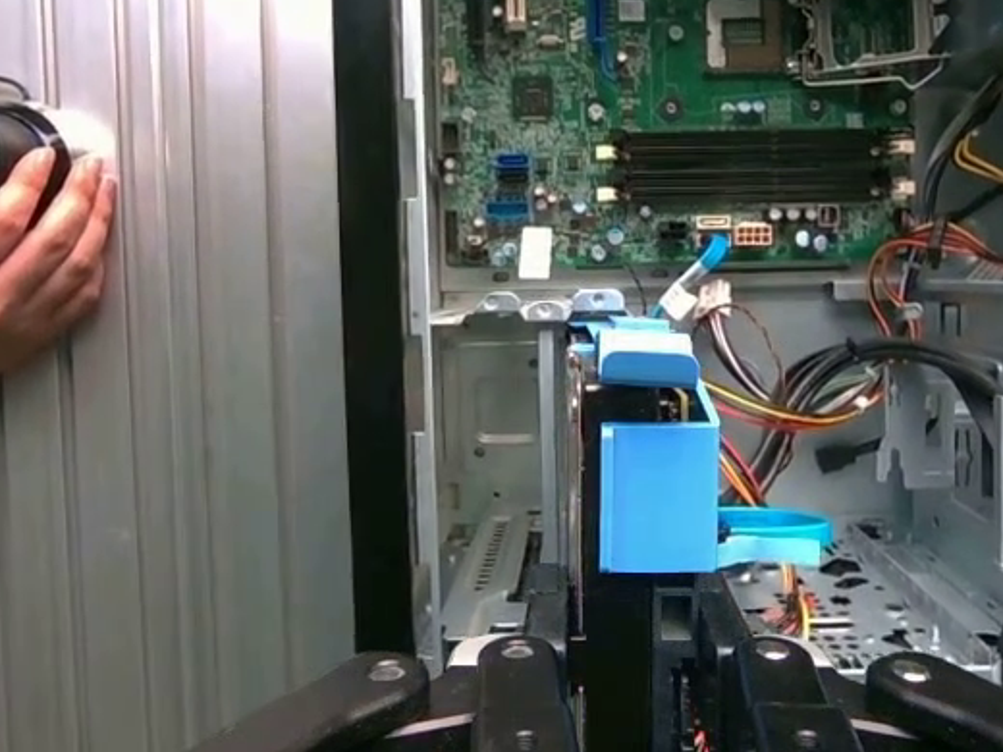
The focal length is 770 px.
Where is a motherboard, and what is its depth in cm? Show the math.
Position in the image: (687, 26)
Edge pixels: (438, 51), (930, 51)
Apparent span = 930 - 438 = 492 px
Actual span: about 24.5 cm
Distance from the camera = focal length * actual span / apparent span = 770 * 24.5 / 492 = 38.3 cm
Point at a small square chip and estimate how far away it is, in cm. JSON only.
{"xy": [533, 91], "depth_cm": 39.1}
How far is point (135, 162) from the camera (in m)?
0.413
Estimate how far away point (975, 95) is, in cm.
38.5
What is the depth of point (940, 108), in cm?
40.3
